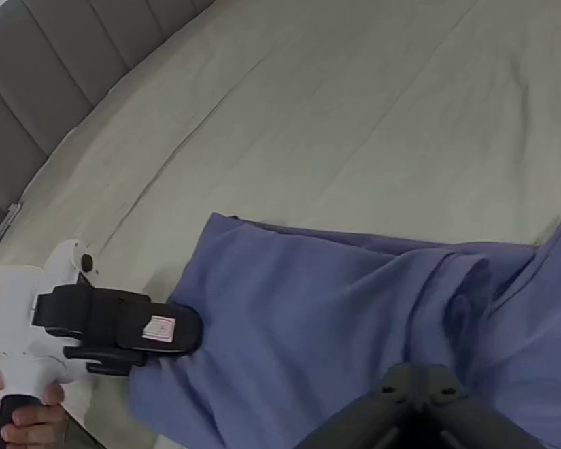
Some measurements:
Query: how much behind the point at (502, 303) is the point at (116, 130)
Result: about 19.6 inches
Query: Depth reading at the point at (477, 226)?
Result: about 9.3 inches
Query: How far is the point at (220, 165) from where the picture was taken?
Result: about 16.8 inches
Query: distance camera the point at (317, 447)
Result: about 2.8 inches
Query: Estimate the extra distance from the camera to the point at (367, 5) compared with the point at (528, 377).
Result: about 16.0 inches
